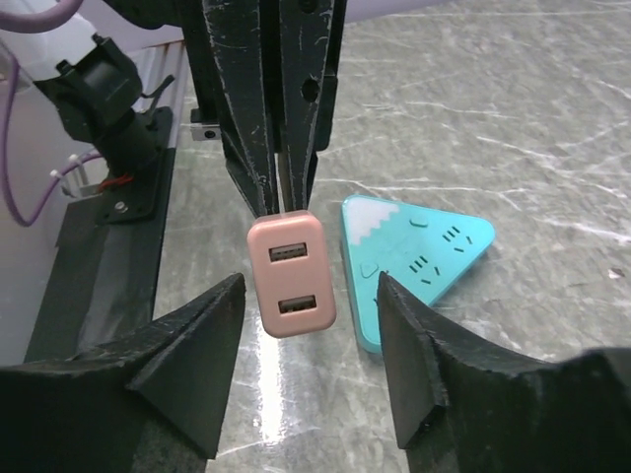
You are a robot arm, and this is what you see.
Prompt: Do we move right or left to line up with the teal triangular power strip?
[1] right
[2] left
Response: [1] right

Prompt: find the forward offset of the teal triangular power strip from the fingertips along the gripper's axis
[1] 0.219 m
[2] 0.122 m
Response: [2] 0.122 m

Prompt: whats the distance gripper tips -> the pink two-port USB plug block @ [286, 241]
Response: 0.028 m

